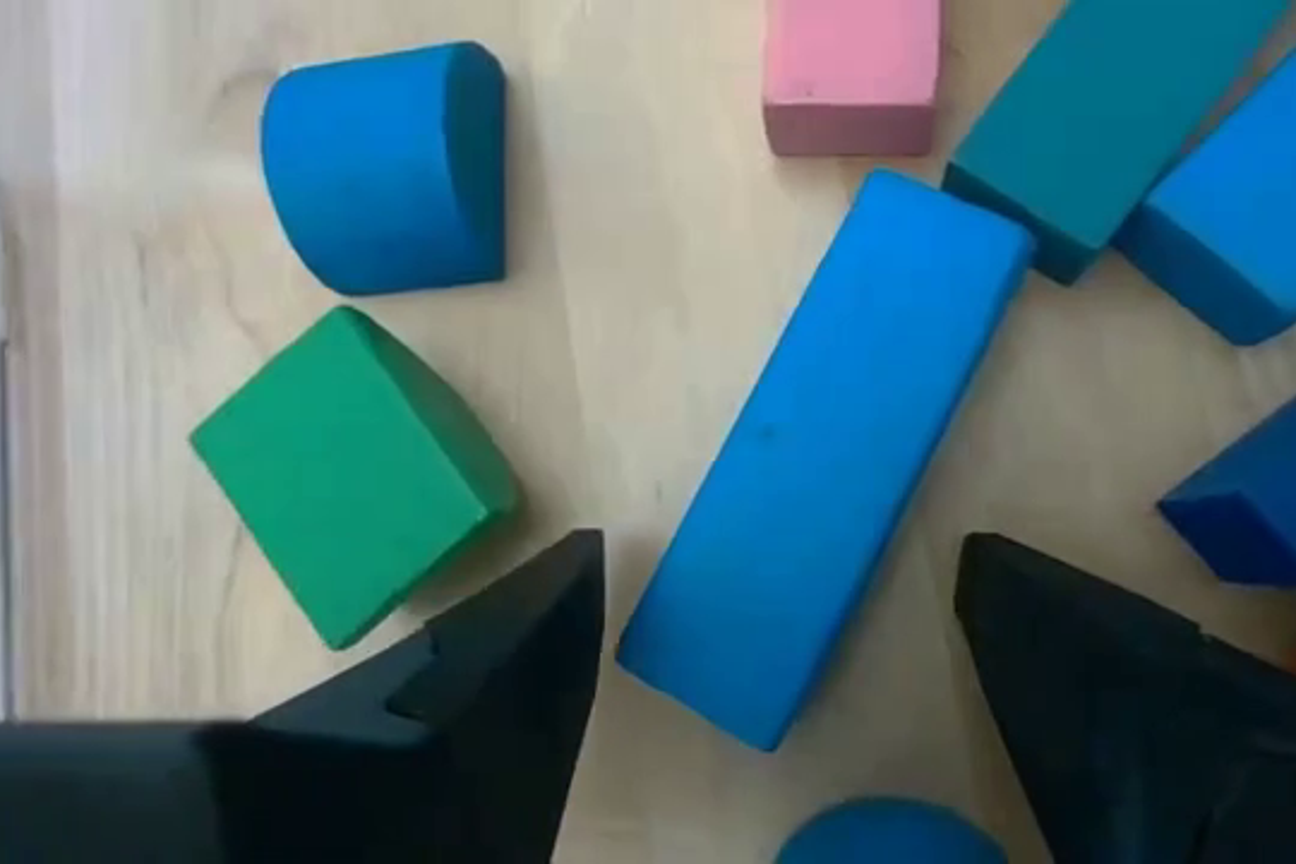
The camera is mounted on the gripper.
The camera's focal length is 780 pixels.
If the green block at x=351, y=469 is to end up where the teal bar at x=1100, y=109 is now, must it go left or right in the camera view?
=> Right.
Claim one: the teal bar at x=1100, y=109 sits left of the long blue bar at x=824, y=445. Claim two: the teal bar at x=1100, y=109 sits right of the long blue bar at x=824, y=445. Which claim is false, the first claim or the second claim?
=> The first claim.
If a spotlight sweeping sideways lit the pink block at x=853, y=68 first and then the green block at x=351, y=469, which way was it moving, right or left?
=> Left.
